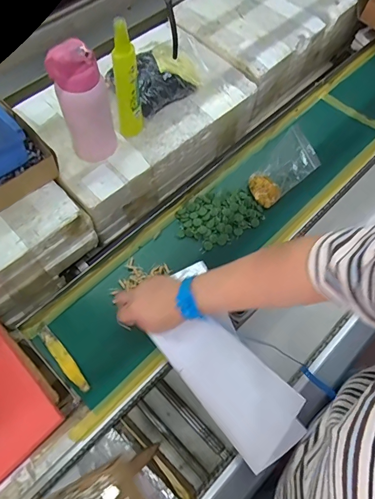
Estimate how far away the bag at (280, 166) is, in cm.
70.4
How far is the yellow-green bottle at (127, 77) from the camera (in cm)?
64.8
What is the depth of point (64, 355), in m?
0.590
